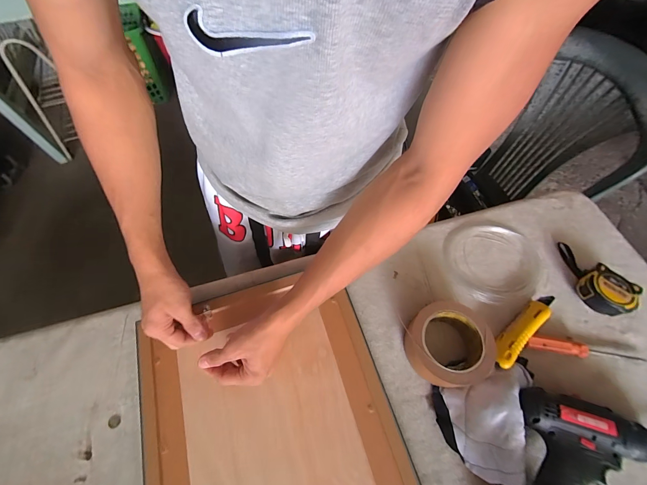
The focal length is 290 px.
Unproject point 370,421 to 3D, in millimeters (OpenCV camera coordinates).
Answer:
(61, 232, 382)

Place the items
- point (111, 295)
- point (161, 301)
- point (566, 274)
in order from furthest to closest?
point (111, 295) → point (566, 274) → point (161, 301)

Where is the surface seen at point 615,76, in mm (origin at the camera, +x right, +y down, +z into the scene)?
(691, -393, 697)

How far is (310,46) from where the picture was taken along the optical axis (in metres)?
0.17

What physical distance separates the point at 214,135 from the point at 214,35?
172mm

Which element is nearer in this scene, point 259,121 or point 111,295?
point 259,121

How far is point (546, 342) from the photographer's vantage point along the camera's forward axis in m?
0.43

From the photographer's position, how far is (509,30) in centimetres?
15.6

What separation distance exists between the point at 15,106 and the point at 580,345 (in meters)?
2.19

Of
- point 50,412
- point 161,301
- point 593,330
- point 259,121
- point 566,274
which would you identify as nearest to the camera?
point 259,121

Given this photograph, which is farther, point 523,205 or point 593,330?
point 523,205

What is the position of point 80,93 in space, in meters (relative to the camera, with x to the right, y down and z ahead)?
(-0.238, -0.147, 0.290)

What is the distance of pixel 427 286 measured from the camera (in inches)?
19.11

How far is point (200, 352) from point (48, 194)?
1.90 m

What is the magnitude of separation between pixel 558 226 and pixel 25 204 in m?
2.24

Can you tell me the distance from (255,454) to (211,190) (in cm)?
37.4

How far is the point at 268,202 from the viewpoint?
1.274 feet

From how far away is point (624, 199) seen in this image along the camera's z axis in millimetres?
1676

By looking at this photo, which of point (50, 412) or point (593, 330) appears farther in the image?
point (593, 330)

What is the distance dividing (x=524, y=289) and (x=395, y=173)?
0.36 meters

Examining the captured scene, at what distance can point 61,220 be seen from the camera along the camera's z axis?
5.314 ft

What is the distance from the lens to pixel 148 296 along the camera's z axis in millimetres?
353

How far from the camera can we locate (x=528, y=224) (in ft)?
1.82
